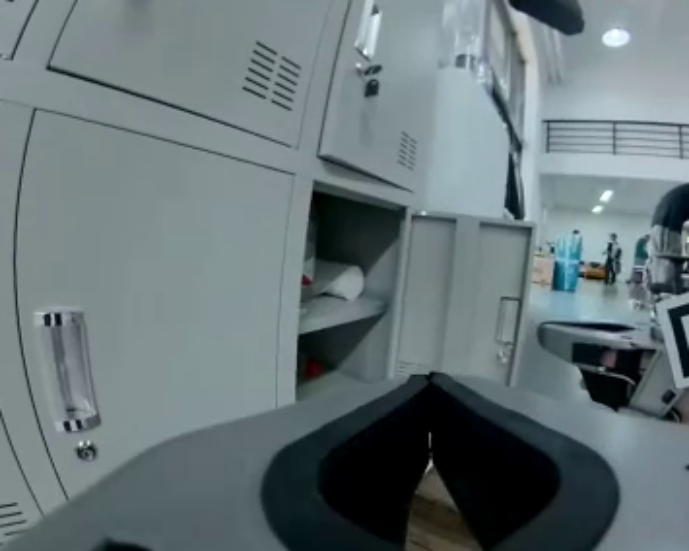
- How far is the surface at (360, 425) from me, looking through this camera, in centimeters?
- 7.9 cm
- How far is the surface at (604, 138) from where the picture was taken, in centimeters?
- 378.1 cm
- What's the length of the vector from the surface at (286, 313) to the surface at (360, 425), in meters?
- 0.310 m
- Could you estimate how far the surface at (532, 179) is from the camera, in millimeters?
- 4298 mm
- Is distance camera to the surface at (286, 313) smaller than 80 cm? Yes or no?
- yes
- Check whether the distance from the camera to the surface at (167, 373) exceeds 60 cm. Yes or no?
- no
